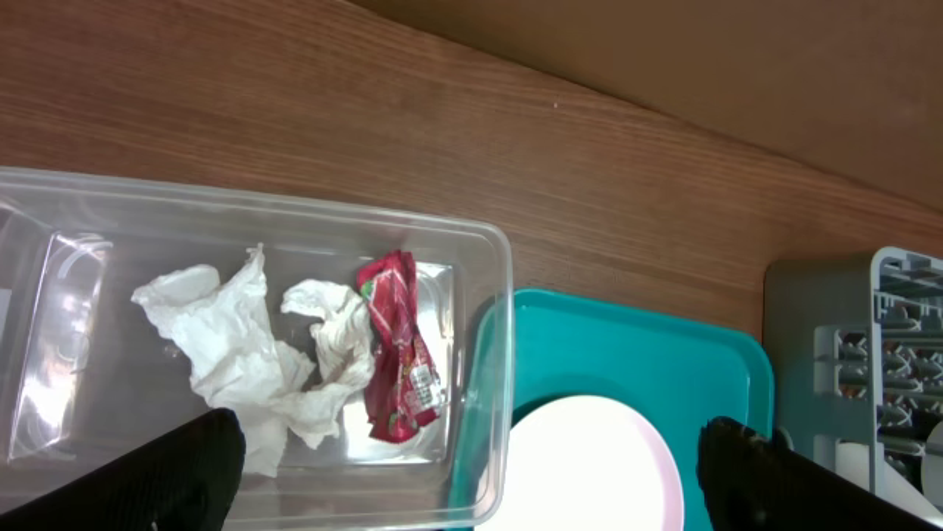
Along the camera's viewing axis, the red wrapper at column 404, row 390 is 34.4 centimeters out.
The arm's lateral step to align the jaws with the red wrapper at column 404, row 390 is 5.0 centimeters to the left.
